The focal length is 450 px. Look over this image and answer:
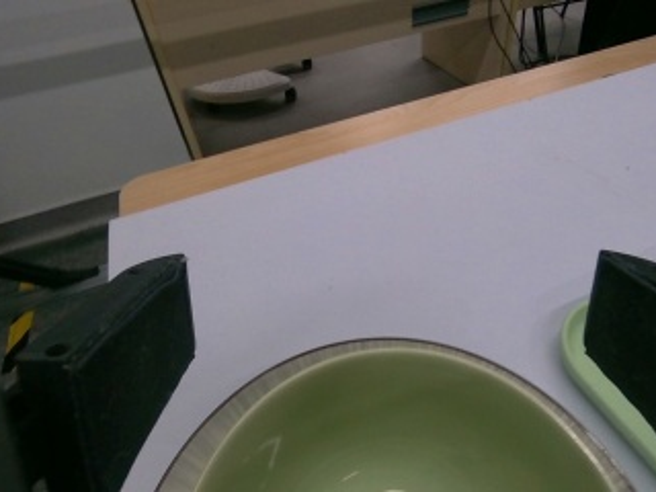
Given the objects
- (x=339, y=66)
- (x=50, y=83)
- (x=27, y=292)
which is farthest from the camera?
(x=339, y=66)

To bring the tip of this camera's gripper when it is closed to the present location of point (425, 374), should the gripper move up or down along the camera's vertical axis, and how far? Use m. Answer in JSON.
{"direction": "down", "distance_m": 0.039}

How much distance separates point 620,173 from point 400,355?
0.919 ft

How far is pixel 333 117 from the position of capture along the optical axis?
65.00 inches

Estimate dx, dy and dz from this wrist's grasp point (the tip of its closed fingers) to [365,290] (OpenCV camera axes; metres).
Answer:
(0.010, 0.020, 0.163)

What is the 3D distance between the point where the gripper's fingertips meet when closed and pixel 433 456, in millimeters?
102

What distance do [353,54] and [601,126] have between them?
189.8cm

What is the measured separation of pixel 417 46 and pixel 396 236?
6.754 feet

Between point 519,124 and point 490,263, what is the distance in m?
0.185

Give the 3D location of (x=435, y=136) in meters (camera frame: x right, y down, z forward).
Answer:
(0.098, -0.099, 0.399)

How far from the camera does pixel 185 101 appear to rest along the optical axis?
129.8 centimetres

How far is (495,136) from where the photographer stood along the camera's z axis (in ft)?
1.277

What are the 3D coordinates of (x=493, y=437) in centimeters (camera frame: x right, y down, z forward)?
(6.0, 7.0, 15.9)

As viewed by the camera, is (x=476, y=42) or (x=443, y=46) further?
(x=443, y=46)

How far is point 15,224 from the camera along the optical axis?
1333mm

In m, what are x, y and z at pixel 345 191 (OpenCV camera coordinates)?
(0.014, -0.043, 0.354)

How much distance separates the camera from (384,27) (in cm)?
135.6

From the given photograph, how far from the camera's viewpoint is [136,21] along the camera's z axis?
43.89 inches

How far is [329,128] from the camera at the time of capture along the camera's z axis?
1.535 ft

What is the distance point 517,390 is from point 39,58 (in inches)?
52.07

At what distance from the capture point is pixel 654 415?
7.6cm

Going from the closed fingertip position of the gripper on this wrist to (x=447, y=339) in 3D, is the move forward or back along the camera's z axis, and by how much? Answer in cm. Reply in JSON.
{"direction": "forward", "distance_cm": 13.0}

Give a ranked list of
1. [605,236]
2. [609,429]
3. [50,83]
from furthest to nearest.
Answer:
[50,83], [605,236], [609,429]

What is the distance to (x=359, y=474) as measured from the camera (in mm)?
180

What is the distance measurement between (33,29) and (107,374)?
4.281 feet

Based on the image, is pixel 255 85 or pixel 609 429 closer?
pixel 609 429

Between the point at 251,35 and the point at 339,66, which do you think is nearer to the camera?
the point at 251,35
